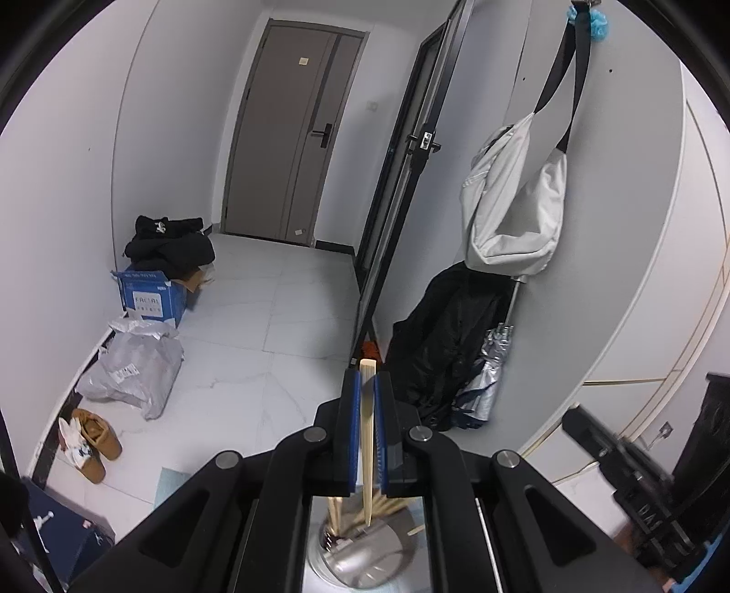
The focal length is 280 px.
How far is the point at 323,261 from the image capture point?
7.223 ft

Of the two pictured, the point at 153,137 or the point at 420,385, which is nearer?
the point at 420,385

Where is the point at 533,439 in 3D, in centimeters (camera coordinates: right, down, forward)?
(31.3, 23.5, 41.2)

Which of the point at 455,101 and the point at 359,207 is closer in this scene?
the point at 455,101

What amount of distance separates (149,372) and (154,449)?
0.261 metres

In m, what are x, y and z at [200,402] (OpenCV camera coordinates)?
(-0.594, 0.327, 0.866)

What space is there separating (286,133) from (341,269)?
1.225 m

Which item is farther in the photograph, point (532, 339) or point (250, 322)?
point (250, 322)

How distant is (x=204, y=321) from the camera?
1233mm

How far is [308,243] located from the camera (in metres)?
2.423

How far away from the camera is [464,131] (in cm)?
74.3

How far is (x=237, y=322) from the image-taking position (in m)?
1.310

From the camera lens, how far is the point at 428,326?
0.635 m

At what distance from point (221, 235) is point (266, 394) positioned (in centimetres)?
174.5

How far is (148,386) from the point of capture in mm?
699

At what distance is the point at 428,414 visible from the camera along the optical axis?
0.568 metres
